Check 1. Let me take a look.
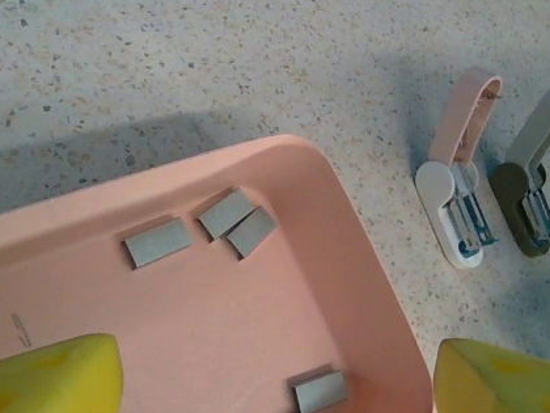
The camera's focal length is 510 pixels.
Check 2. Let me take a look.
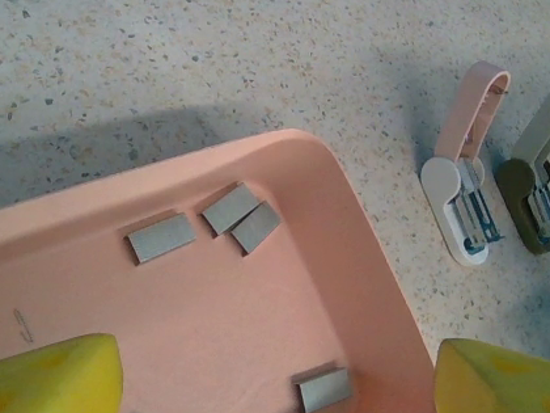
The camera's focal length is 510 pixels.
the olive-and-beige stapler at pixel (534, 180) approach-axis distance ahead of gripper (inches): 8.9
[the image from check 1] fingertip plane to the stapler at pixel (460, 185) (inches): 7.7
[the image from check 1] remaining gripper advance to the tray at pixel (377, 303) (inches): 4.0
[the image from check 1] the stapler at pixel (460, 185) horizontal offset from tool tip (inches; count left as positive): -4.1
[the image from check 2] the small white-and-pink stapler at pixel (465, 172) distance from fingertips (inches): 9.0
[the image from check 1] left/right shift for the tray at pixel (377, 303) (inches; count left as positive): -1.7
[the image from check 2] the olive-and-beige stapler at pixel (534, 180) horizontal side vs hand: right
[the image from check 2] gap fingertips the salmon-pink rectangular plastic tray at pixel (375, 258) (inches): 4.9
